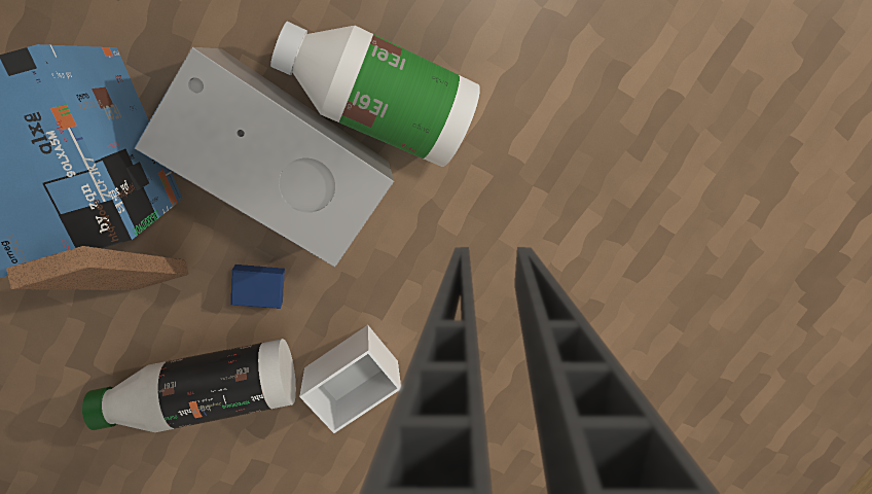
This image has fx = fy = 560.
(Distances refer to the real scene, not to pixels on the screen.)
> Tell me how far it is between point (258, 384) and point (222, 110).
20cm
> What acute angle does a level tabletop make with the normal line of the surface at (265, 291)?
90 degrees
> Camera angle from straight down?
20 degrees
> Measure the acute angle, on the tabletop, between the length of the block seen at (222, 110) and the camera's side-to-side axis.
36 degrees
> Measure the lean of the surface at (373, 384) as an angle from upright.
0 degrees
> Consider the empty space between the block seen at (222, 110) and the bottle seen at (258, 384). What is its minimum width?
9cm
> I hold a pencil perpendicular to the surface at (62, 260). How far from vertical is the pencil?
24 degrees
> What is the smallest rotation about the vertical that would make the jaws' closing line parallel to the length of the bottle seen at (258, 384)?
8 degrees
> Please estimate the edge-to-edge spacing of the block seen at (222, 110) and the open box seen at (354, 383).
8cm
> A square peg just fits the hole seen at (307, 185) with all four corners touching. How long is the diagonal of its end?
3cm
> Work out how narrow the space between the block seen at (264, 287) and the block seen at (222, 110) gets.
5cm
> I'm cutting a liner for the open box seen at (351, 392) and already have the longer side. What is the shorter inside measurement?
4cm
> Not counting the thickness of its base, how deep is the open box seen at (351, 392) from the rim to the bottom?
4cm
